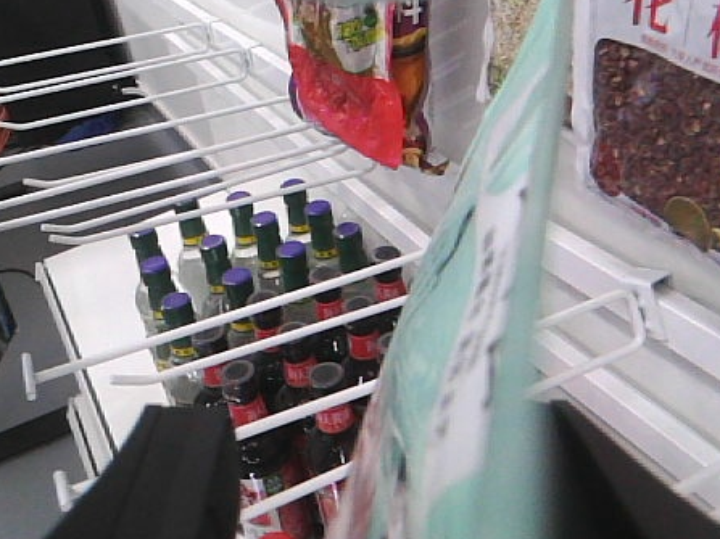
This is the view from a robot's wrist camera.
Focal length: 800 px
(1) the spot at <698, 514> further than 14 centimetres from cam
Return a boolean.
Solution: false
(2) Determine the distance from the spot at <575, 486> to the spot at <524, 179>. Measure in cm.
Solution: Roughly 3.8 centimetres in a straight line.
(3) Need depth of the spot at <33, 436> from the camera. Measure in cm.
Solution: The depth is 177.5 centimetres.
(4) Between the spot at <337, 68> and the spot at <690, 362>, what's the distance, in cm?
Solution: Best guess: 29.7 centimetres.
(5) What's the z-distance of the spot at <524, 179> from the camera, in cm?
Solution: Around 10.2 centimetres.
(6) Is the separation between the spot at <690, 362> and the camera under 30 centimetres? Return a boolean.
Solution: false
